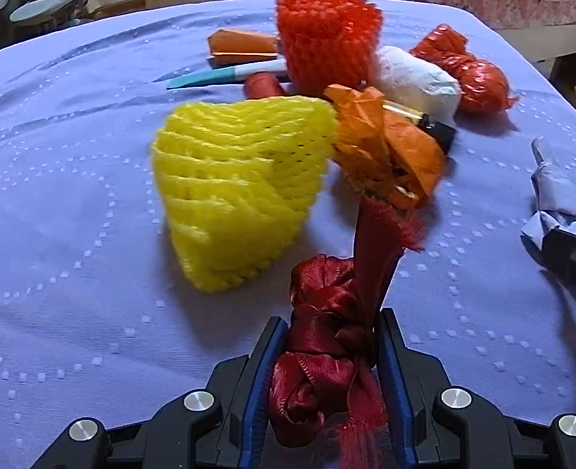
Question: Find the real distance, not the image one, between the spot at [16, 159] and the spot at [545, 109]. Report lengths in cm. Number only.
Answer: 37.7

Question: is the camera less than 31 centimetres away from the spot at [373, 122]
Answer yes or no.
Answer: yes

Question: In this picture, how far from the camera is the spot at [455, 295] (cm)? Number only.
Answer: 14.1

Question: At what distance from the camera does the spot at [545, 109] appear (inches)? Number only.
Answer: 9.3

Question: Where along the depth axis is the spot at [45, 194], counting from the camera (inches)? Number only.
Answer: 7.4

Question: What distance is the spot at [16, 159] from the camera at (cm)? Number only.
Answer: 21.1

